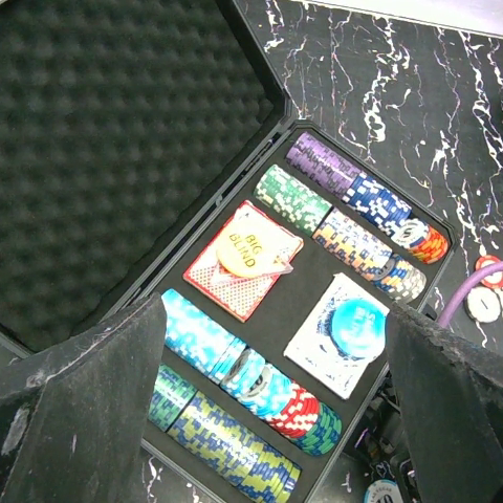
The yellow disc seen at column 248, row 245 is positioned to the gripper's left.
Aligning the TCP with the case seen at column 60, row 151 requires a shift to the left.
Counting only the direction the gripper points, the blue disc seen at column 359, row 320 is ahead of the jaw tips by 12.0 cm.
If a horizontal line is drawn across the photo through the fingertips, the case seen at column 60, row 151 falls above it.
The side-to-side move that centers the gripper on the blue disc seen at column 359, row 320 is 7.0 cm to the right.
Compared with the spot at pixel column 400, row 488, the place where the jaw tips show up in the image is higher.
